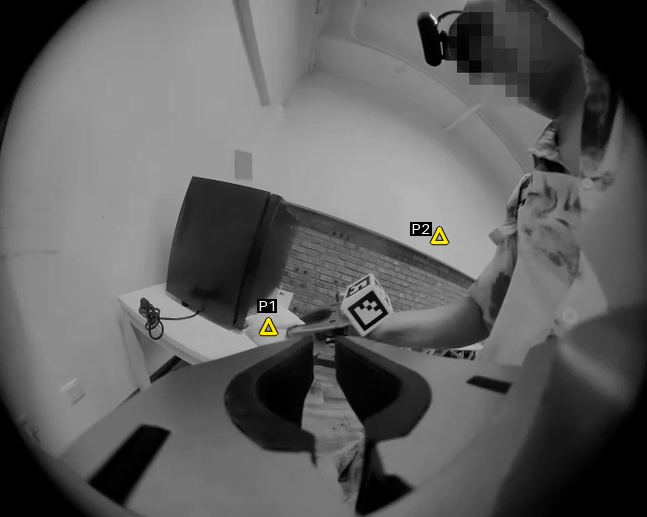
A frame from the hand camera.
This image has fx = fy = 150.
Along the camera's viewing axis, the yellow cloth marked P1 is 25.8 centimeters out.
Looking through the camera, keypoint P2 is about 128.7 centimeters away.
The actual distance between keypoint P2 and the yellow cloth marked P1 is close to 166.0 centimeters.
